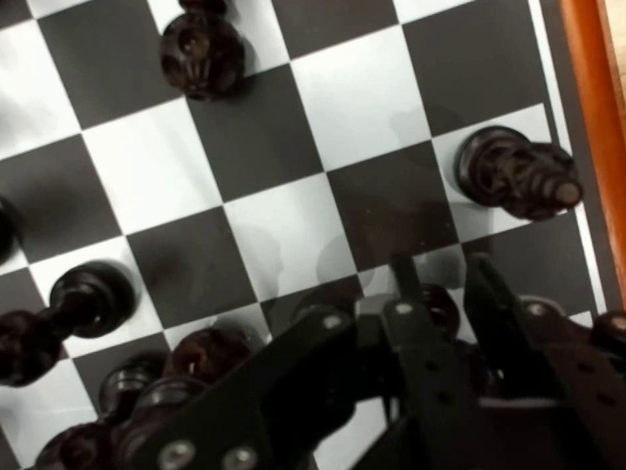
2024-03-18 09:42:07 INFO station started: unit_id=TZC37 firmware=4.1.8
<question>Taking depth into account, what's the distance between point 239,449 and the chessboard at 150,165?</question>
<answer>approx. 12.5 cm</answer>
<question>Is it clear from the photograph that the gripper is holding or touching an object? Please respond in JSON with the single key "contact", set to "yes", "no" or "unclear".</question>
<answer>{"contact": "unclear"}</answer>
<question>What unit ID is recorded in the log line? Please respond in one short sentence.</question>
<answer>The recorded unit ID is TZC37.</answer>
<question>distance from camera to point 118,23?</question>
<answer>approx. 17.4 cm</answer>
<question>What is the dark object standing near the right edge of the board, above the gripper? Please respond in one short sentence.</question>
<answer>It is a dark, carved chess piece.</answer>
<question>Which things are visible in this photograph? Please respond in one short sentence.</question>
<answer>The photograph shows a chessboard, several dark chess pieces and a black robotic gripper.</answer>
